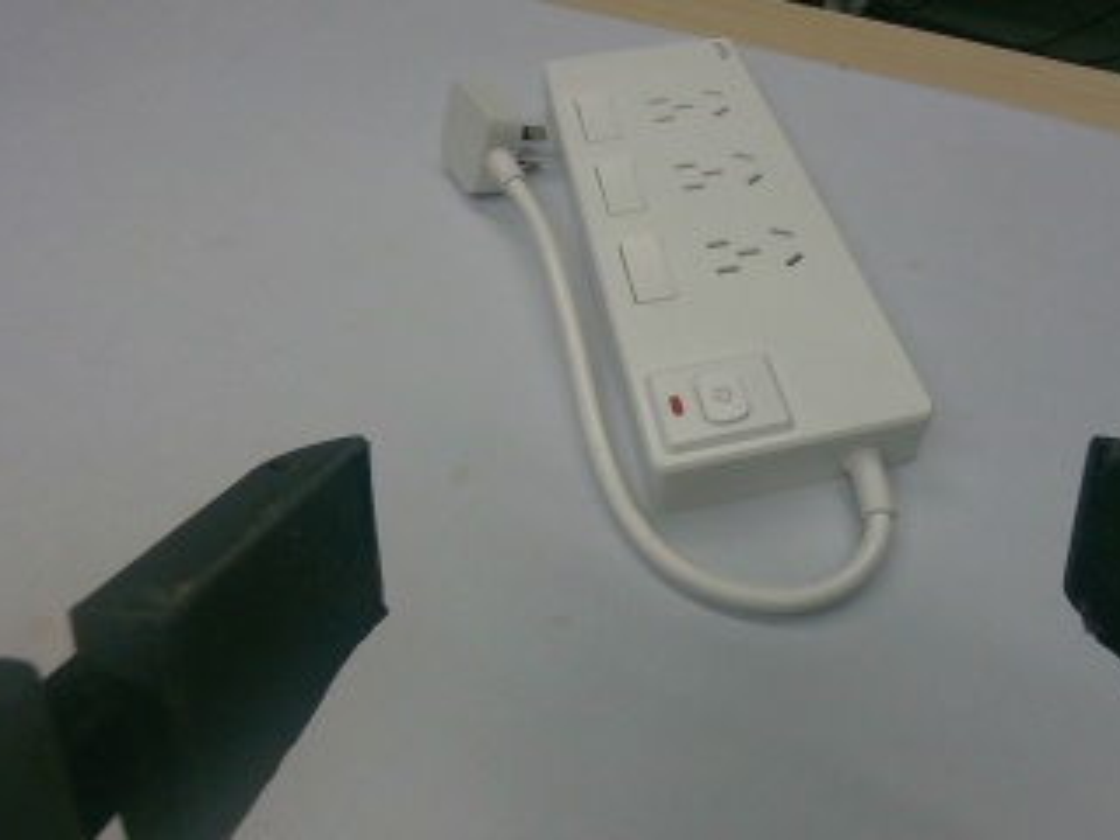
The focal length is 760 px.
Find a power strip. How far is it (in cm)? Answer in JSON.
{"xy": [771, 383], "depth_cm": 22.3}
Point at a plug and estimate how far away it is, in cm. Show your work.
Pixel: (484, 120)
Opposite edges: (448, 169), (510, 98)
Size in the image = sqrt((510 - 448)^2 + (169 - 98)^2) = 94 px
Real size ≈ 3.9 cm
Distance from the camera = focal length * real size / size in the image = 760 * 3.9 / 94 = 31.5 cm
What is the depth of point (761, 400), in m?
0.220
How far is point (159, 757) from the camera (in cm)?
6.1
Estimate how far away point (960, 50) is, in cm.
41.7
